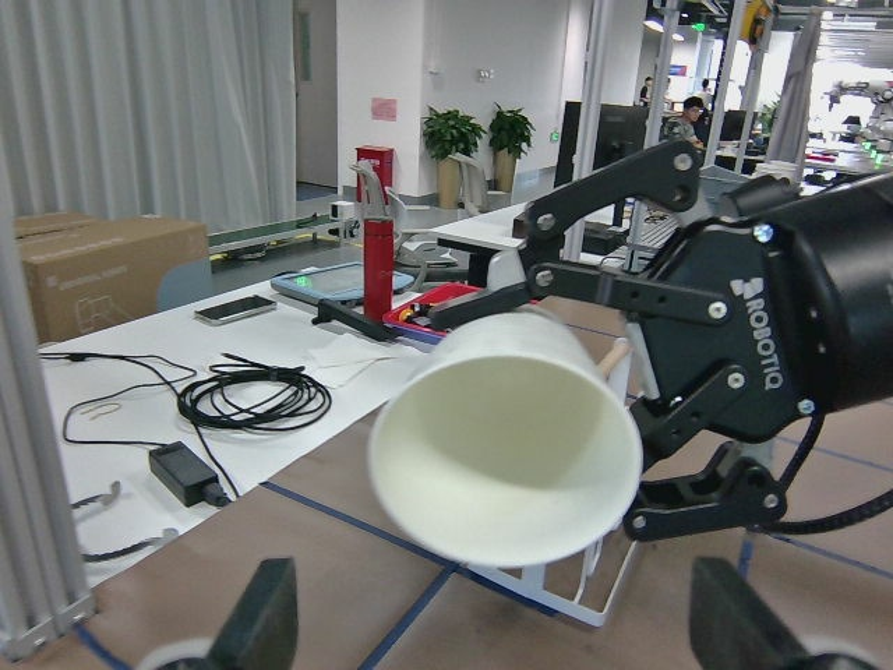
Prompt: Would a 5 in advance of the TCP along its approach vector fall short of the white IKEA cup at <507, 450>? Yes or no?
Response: No

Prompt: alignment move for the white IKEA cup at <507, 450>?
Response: It needs 0.4 in right and 0.1 in up.

